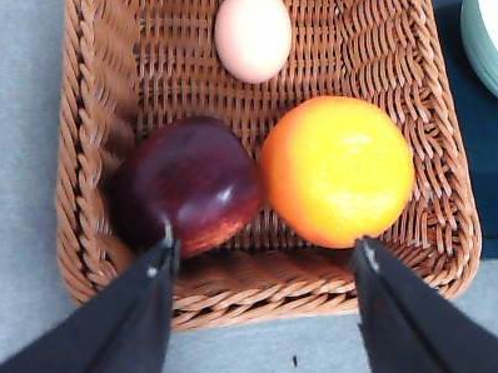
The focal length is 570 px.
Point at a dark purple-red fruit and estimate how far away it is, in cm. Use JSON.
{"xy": [190, 178], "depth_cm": 24.4}
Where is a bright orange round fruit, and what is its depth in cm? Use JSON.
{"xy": [338, 172], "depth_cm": 26.5}
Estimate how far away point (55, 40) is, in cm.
32.3
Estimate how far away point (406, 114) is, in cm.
31.9
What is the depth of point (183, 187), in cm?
24.3
